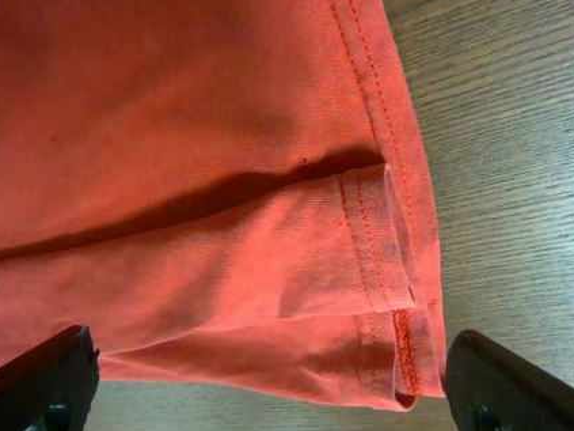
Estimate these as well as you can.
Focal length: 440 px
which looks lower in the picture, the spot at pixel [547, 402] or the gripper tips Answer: The spot at pixel [547, 402]
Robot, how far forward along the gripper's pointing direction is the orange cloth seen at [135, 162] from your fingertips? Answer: 95 millimetres
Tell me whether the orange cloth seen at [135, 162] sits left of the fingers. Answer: Yes
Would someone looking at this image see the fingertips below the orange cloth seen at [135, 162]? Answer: Yes
